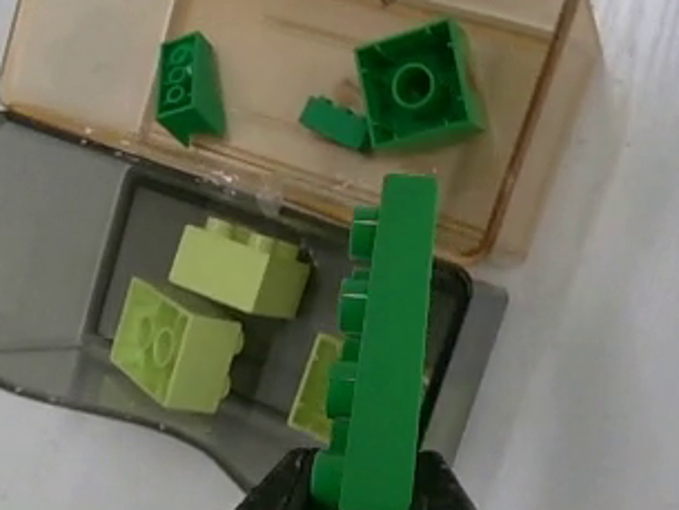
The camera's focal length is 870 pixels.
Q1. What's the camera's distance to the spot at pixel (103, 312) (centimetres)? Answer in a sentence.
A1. The spot at pixel (103, 312) lies at roughly 33.0 centimetres from the camera.

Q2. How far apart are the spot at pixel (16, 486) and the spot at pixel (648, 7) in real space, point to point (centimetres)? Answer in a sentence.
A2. The Euclidean distance from the spot at pixel (16, 486) to the spot at pixel (648, 7) measures 28.6 centimetres.

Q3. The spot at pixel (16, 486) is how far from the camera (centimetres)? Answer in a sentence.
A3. Measured from the camera, the spot at pixel (16, 486) is 34.4 centimetres away.

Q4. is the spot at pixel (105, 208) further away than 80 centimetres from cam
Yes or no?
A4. No

